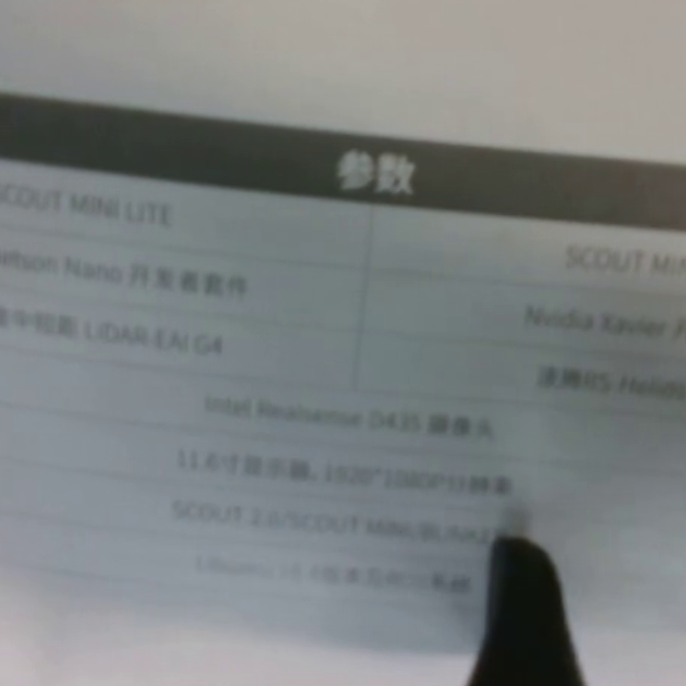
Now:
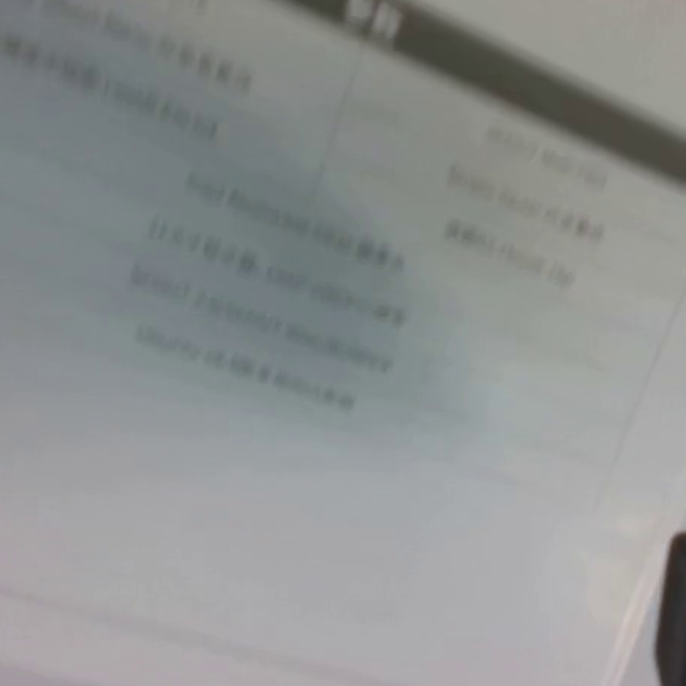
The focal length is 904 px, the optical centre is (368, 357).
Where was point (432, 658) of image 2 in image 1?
out of view
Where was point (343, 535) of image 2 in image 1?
hidden
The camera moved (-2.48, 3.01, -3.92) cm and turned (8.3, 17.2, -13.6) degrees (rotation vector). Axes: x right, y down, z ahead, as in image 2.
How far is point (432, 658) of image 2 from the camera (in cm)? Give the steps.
In image 1: out of view, so can't triangulate
Depth ~ 19.2 cm
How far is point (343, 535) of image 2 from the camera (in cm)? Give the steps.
In image 1: hidden, so can't triangulate
Depth ~ 18.7 cm
